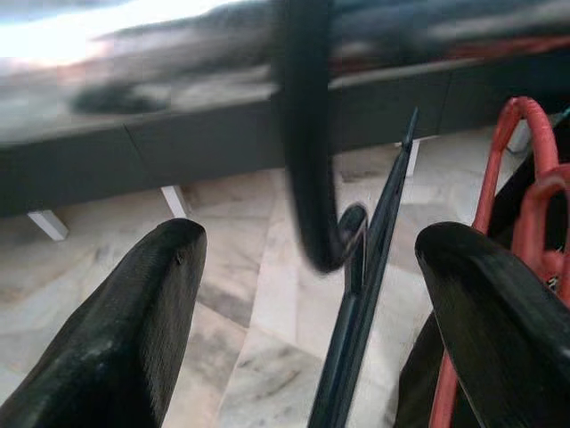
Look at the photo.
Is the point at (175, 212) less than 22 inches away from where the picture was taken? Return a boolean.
False
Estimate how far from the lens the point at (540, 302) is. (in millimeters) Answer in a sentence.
Relative to the camera, the point at (540, 302) sits at a depth of 61 millimeters.
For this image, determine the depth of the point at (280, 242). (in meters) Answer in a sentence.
In this image, the depth of the point at (280, 242) is roughly 0.981 meters.
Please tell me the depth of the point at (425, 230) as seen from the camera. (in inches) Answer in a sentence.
In camera coordinates, the point at (425, 230) has a depth of 3.9 inches.
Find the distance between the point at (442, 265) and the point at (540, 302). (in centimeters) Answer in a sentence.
The vector from the point at (442, 265) to the point at (540, 302) has a length of 2.5 centimeters.
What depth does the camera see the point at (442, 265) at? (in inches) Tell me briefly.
The depth of the point at (442, 265) is 3.4 inches.
